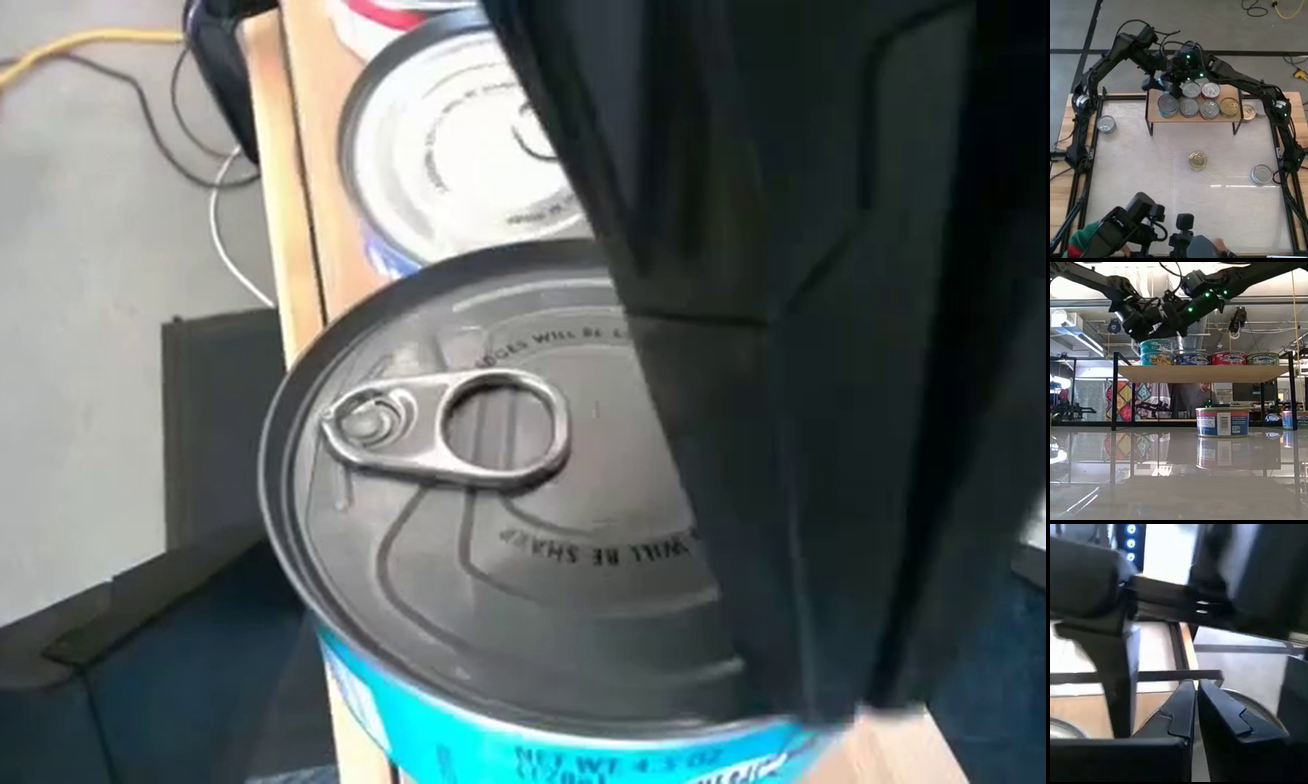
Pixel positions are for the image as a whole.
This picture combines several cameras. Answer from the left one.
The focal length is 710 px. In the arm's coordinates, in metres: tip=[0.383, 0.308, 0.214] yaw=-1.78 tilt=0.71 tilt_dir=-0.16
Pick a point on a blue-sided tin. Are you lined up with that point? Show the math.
Blue-sided tin: pixel (478, 502)
Spot straight below the gripper: (594, 521)
Error right in the picture ≈ -0.016 m
Error up in the picture ≈ 0.000 m
Picture right, in the arm's axes = (cos(yaw), sin(yaw)) = (cos(-1.78), sin(-1.78)) = (-0.208, -0.978)
Picture up, in the arm's axes = (-sin(yaw), cos(yaw)) = (0.978, -0.208)
Move = error right * picture right + error up * picture up = -0.016 * (-0.208, -0.978) + 0.000 * (0.978, -0.208) = (0.003, 0.016) m
Target = tip + move = (0.383, 0.308) + (0.003, 0.016) = (0.386, 0.324) m
Length of the move = sqrt(0.003^2 + 0.016^2) = 0.016 m
Lined up (within 0.02 m)? 0.016 < 0.02, so yes
